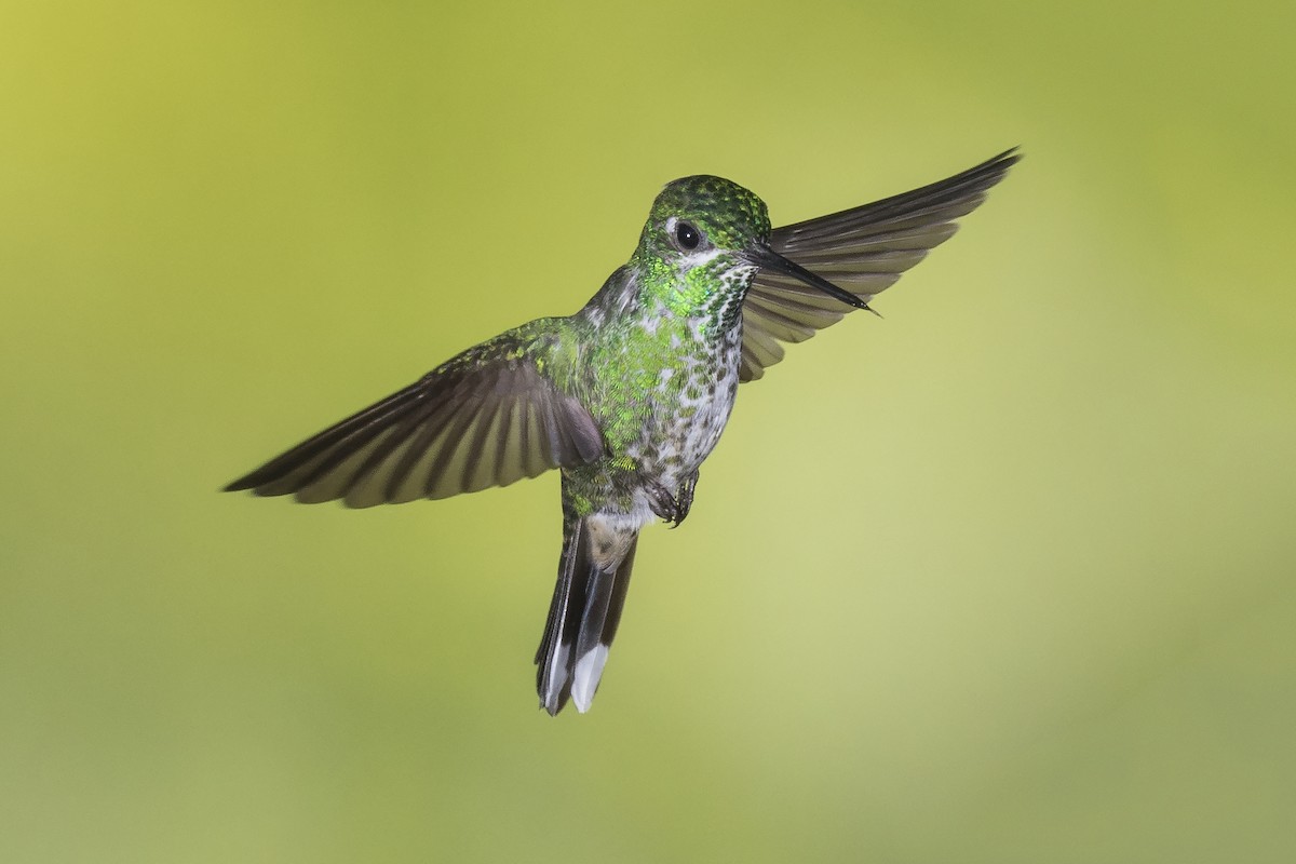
- depth of the hummingbird at x=626, y=389: 8.6 inches
- straight-line distance the hummingbird at x=626, y=389 to point x=638, y=441: 0.3 inches
- point x=458, y=419 depth (from camera): 8.8 inches
- depth reading for point x=661, y=343: 8.5 inches
- depth at point x=447, y=412: 8.7 inches
